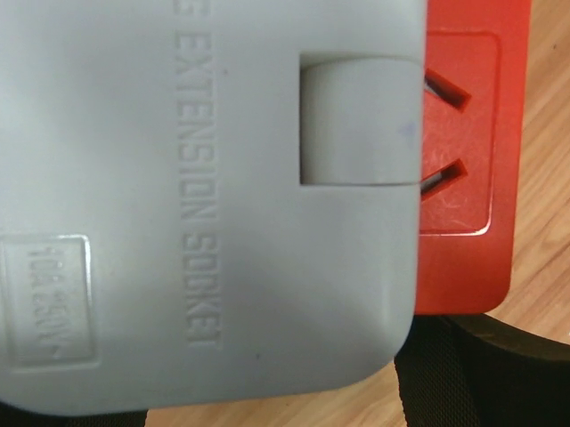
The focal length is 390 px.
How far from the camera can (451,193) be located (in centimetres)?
5.6

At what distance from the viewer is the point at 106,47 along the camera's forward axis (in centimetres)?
3.4

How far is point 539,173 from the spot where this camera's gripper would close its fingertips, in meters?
0.110

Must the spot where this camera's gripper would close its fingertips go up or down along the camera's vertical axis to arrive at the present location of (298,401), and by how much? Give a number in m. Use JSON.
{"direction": "down", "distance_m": 0.059}

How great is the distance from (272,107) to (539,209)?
0.514 ft

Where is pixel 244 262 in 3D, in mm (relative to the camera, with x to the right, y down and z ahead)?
(-4, 5, 39)

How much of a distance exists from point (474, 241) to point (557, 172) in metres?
0.125

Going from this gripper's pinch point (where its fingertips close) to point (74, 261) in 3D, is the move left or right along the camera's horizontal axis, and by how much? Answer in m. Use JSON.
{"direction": "left", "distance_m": 0.017}

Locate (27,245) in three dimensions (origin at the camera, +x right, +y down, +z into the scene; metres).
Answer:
(-0.024, 0.003, 0.035)

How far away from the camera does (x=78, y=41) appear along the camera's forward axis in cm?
3.4

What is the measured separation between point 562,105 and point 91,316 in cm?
17.8

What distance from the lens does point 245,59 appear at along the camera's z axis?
0.118 ft

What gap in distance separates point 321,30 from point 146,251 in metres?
0.027

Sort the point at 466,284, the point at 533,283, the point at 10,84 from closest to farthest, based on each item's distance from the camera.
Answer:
the point at 10,84, the point at 466,284, the point at 533,283

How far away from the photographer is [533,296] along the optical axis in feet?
0.519

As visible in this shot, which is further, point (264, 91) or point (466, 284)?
point (466, 284)

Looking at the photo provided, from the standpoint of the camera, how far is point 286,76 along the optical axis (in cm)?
3.7

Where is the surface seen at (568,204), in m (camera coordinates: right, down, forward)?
(0.114, -0.004, 0.155)

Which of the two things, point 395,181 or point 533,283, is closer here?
point 395,181

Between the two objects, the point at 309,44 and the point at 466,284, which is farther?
the point at 466,284

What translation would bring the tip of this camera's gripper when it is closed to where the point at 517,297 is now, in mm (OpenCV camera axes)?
(99, 15, 9)

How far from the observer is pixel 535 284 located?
0.158 m

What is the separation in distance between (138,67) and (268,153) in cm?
1.4

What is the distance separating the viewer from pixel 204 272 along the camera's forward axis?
3.9cm

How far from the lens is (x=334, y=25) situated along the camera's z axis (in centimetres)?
3.6

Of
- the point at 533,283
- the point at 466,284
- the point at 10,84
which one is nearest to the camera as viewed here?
the point at 10,84

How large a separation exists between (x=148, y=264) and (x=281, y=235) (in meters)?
0.013
